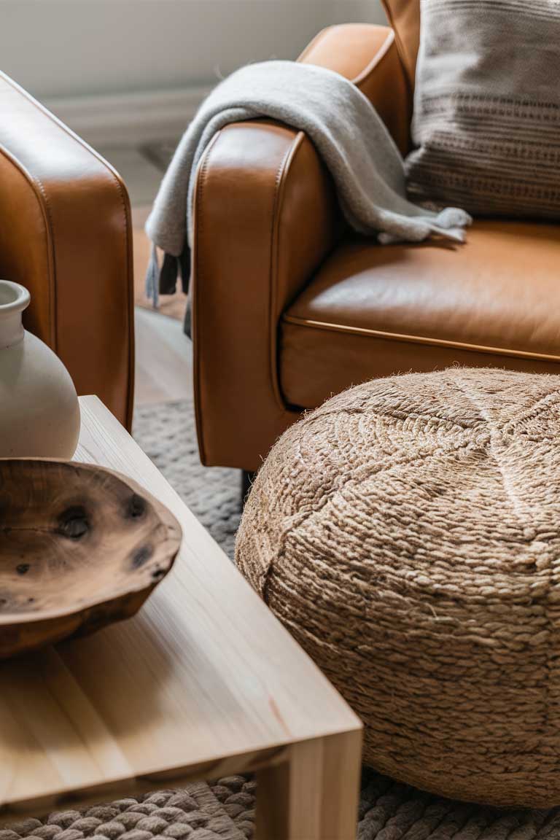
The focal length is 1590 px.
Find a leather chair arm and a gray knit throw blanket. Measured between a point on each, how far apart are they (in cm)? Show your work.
Leather chair arm: pixel (266, 250), depth ≈ 238.3 cm
Gray knit throw blanket: pixel (332, 139), depth ≈ 250.5 cm
Gap in the image plane ≈ 21.4 cm
Depth gap = 250.5 - 238.3 = 12.2 cm
Distance = sqrt(gap in the image plane^2 + depth gap^2) = sqrt(21.4^2 + 12.2^2) = 24.6 cm
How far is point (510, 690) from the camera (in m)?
1.879
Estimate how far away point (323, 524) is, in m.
1.952
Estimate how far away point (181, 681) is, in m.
1.622
